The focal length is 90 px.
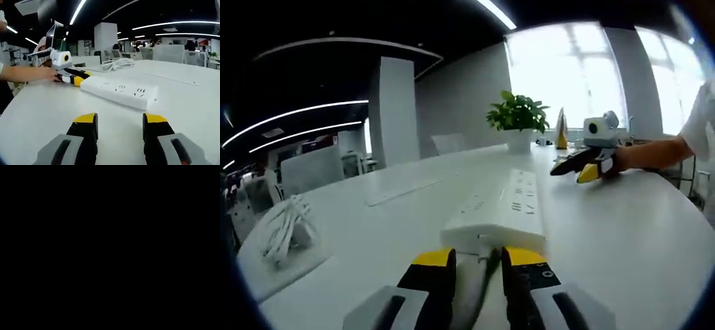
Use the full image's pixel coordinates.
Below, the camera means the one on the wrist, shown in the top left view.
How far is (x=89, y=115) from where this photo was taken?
0.11 metres

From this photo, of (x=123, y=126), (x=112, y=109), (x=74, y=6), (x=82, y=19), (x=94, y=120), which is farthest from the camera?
(x=82, y=19)

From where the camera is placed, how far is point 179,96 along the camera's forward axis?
18.8cm

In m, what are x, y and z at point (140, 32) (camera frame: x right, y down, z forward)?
(1.807, -3.032, 4.903)

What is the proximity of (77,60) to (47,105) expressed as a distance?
85.39 inches

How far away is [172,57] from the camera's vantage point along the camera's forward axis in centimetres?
88.3

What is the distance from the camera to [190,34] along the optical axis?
11.291 feet

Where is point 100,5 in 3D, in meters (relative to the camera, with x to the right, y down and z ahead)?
(-0.489, -3.031, 2.777)

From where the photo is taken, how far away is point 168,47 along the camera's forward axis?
2.992 ft

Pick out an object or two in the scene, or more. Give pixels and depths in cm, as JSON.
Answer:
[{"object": "charger", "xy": [116, 63], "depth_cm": 55.4}, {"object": "strip", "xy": [120, 90], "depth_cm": 20.3}]

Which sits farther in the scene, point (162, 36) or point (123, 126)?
point (162, 36)

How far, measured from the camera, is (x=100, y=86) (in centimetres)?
23.6

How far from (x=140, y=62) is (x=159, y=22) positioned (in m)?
4.69

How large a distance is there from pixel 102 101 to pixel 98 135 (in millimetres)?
103

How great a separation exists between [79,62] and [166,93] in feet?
7.19

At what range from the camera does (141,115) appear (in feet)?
0.51

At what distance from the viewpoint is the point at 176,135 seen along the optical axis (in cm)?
5.5

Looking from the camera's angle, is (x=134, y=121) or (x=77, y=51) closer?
(x=134, y=121)
